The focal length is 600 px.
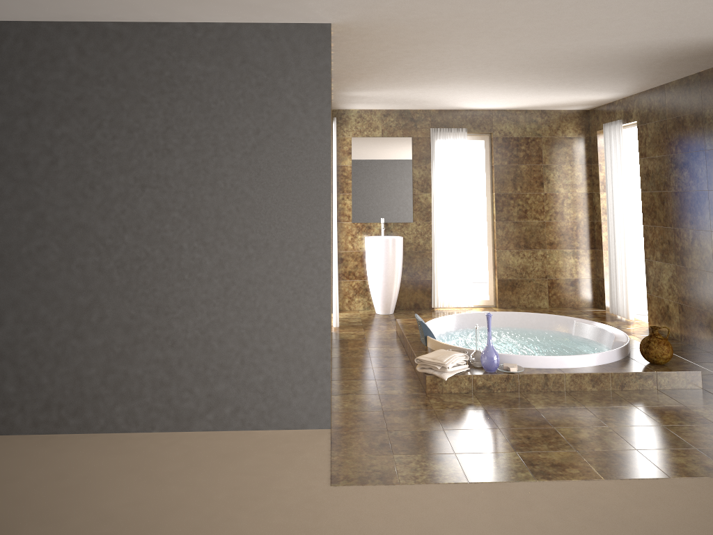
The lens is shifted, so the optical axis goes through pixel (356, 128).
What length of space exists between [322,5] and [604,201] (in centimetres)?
540

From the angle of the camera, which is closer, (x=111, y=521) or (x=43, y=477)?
(x=111, y=521)

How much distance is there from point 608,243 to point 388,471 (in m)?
5.01

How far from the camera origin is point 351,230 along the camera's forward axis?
7526 mm

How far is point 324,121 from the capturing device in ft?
12.5

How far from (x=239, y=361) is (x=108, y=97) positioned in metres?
1.82

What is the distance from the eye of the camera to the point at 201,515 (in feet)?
8.63

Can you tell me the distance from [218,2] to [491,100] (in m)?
4.31

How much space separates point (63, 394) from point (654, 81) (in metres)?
5.60

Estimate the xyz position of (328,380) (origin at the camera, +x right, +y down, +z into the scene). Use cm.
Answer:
(-17, 152, 364)

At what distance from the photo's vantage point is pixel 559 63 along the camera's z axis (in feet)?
16.7

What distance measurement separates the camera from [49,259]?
12.0 feet

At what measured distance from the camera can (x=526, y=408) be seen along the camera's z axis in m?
3.95

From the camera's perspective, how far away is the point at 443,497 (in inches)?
109

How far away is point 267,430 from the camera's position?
3.59 m

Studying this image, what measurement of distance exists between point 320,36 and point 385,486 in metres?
2.54

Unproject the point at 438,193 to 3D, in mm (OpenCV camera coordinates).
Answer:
(1035, 813, 7614)

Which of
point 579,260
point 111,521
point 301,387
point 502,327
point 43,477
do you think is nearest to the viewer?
point 111,521

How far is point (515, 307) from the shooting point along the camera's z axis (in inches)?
295

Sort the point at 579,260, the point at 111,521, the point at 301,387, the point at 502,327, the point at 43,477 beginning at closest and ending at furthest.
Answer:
1. the point at 111,521
2. the point at 43,477
3. the point at 301,387
4. the point at 502,327
5. the point at 579,260

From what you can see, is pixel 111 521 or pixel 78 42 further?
pixel 78 42

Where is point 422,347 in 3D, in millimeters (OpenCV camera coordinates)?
(558, 1835, 5046)

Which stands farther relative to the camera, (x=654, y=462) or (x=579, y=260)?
(x=579, y=260)
